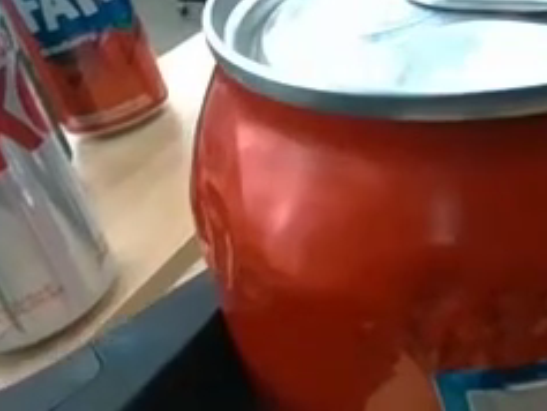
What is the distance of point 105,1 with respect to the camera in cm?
44.1

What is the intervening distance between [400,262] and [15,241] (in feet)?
0.806

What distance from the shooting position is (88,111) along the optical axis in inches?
18.31

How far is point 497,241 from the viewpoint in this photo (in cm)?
5.3

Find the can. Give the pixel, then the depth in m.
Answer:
(497, 264), 0.054 m

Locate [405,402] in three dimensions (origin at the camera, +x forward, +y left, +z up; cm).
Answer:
(6.2, -1.1, -1.6)

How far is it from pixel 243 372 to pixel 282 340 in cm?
2.5

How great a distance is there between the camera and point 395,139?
0.182ft

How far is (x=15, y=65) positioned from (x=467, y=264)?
0.250 meters

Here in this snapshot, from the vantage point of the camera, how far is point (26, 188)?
28.0 cm

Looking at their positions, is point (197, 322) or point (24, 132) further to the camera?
point (24, 132)

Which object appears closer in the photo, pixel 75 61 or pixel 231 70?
pixel 231 70

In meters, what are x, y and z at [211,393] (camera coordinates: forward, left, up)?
(0.084, 0.006, -0.020)

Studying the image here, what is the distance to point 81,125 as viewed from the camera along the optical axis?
1.551 ft

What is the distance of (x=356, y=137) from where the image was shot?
57mm

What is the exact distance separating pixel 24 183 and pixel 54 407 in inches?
8.73

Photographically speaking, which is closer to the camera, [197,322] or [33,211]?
[197,322]

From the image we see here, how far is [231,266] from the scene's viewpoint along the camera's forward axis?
0.227 feet
